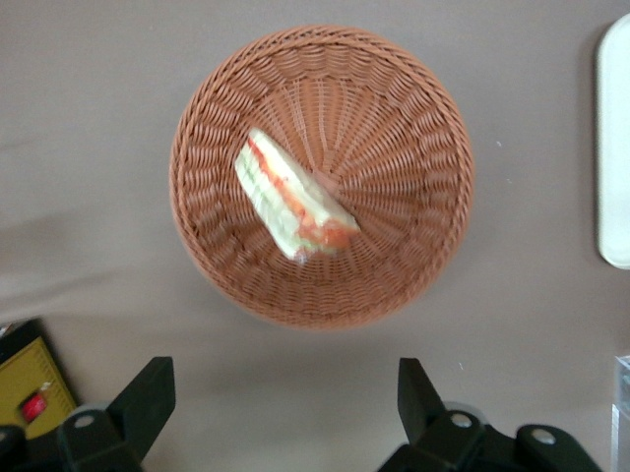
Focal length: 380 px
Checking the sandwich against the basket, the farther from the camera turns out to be the basket.
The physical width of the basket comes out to two hundred eighty-eight millimetres.
